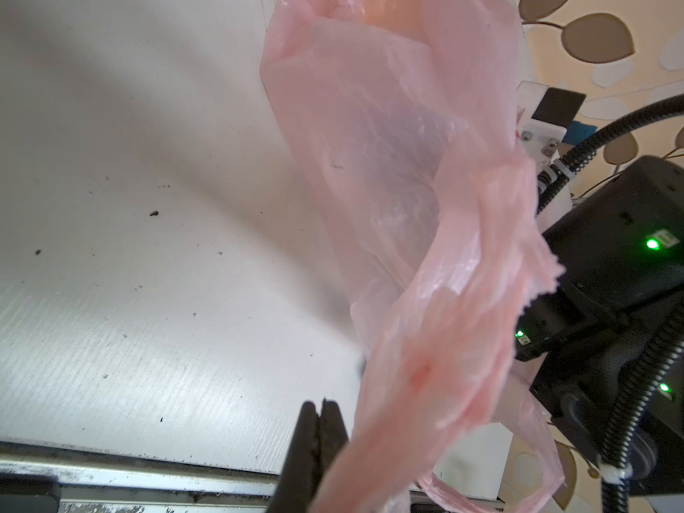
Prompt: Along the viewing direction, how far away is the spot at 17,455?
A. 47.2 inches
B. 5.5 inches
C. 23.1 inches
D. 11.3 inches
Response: B.

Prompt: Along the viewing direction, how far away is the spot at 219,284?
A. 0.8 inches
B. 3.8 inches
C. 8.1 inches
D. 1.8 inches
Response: C.

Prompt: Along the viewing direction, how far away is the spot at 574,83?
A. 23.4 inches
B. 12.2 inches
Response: A.

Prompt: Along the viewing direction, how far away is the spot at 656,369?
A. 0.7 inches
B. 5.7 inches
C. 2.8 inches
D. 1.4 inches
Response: B.

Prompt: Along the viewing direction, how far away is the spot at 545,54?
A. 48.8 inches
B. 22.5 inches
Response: B.

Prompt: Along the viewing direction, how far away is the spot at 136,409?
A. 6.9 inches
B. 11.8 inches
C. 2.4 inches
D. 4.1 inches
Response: A.

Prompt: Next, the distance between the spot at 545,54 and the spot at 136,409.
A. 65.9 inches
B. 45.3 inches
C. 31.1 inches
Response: C.

